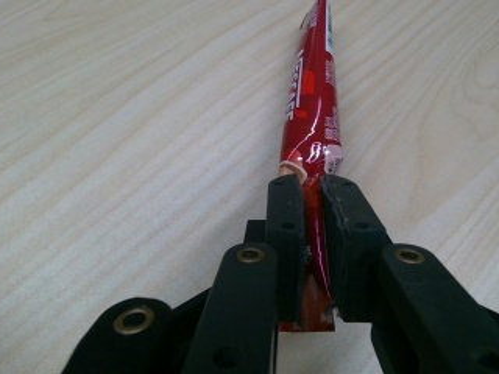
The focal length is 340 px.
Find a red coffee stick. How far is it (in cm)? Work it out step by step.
Location: (311, 155)
Edges: (281, 164), (336, 167)
Size in pixels = √((336 - 281)² + (167 - 164)²) = 55 px
Actual size ≈ 1.8 cm
Depth = focal length × actual size / size in pixels = 340 × 1.8 / 55 = 11.1 cm
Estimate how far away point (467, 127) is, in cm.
15.8
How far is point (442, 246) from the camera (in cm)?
13.2
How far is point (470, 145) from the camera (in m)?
0.154
